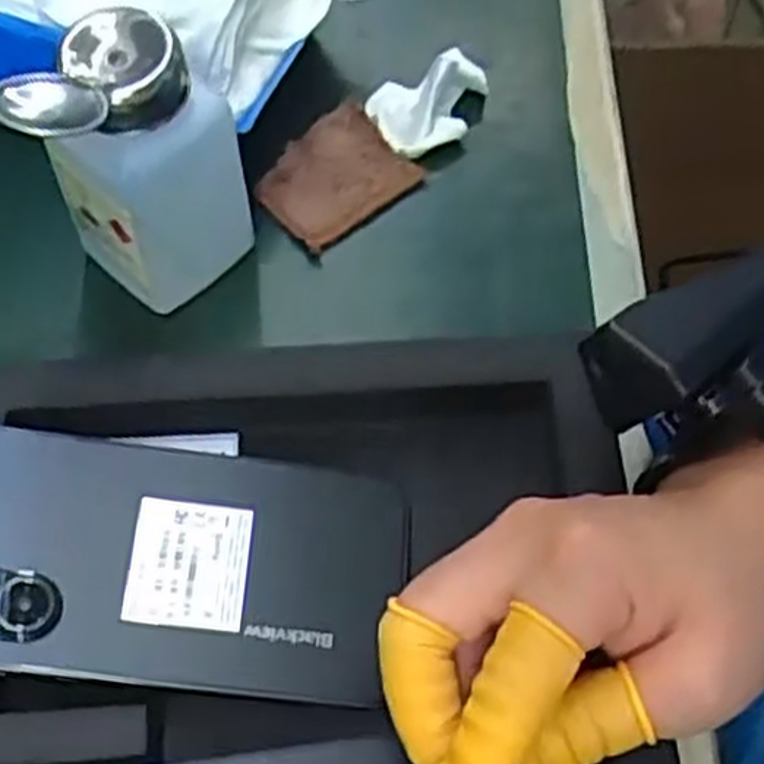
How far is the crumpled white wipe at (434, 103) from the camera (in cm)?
43.8
